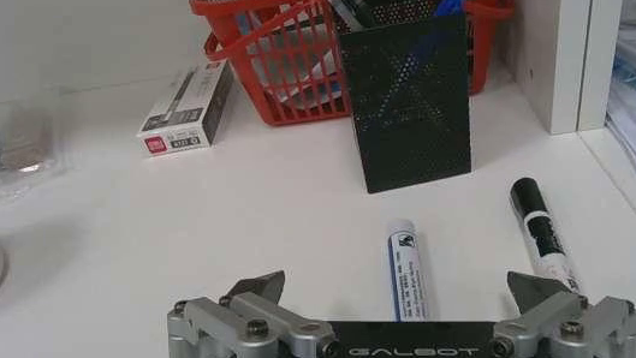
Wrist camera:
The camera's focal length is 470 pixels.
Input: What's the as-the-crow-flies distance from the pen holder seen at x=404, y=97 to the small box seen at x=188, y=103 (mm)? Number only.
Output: 238
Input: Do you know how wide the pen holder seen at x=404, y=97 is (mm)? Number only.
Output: 71
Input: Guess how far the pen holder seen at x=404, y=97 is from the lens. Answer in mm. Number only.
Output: 278
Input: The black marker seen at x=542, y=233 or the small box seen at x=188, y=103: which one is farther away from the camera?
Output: small box
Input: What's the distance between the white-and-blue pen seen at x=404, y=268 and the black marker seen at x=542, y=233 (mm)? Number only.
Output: 75
